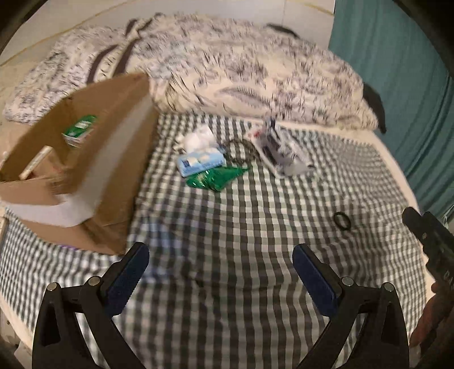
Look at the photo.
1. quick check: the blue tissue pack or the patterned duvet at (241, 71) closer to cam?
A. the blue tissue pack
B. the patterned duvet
A
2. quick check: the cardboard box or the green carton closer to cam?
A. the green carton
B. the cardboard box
B
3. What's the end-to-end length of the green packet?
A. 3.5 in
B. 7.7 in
A
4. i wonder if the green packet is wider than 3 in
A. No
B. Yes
A
